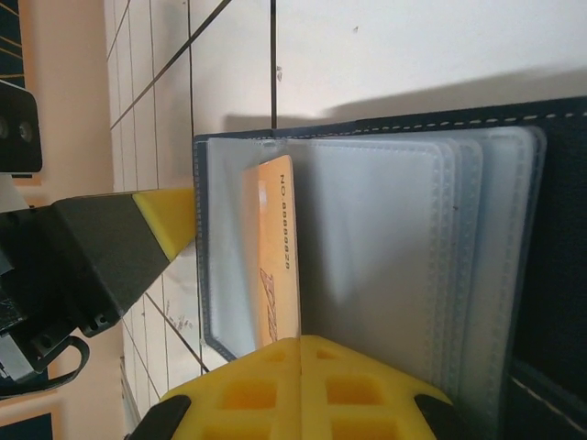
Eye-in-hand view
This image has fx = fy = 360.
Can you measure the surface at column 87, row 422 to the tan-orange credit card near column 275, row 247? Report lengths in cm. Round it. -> 73 cm
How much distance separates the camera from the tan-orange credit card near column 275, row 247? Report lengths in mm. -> 103 mm
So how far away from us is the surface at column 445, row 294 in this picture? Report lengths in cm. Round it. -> 7 cm
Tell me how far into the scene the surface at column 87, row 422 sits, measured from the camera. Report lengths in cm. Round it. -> 63 cm
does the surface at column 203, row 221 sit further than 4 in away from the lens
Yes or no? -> Yes
